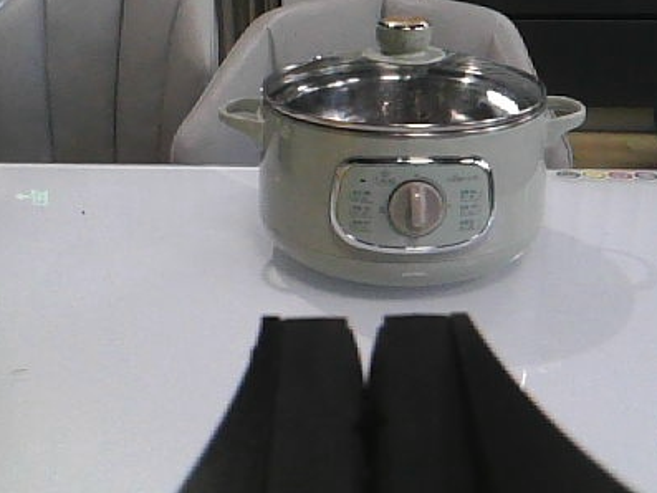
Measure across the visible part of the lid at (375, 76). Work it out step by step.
Physical span ≈ 22.4 cm
Endpoints: (268, 76), (533, 76)
Span in pixels = 533 − 268 = 265 px
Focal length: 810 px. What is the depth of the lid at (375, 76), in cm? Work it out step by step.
Depth = focal length × physical span ÷ span in pixels = 810 × 22.4 ÷ 265 = 68.5 cm
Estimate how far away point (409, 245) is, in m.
0.593
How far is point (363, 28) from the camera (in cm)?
106.9
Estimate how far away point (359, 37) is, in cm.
106.7
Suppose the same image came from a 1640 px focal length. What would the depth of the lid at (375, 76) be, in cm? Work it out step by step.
Depth = focal length × physical span ÷ span in pixels = 1640 × 22.4 ÷ 265 = 138.6 cm
